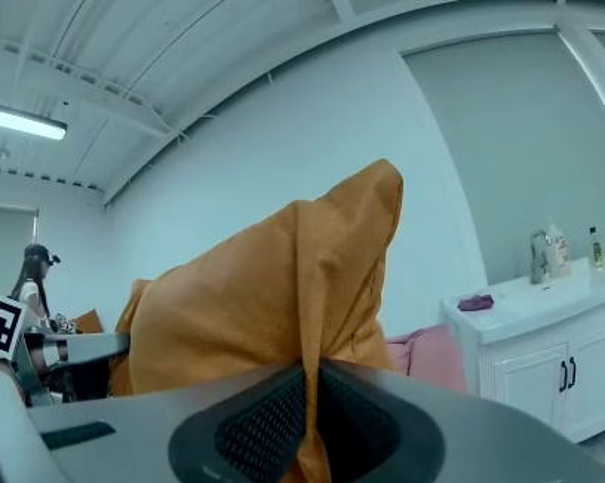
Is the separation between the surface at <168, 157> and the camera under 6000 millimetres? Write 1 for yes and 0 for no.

1

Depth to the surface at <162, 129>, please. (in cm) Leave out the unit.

193

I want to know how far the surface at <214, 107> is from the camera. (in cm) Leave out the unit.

194

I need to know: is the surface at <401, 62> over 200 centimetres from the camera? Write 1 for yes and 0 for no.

0

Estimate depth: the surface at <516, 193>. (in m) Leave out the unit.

0.98

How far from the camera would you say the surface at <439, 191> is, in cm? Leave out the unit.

109

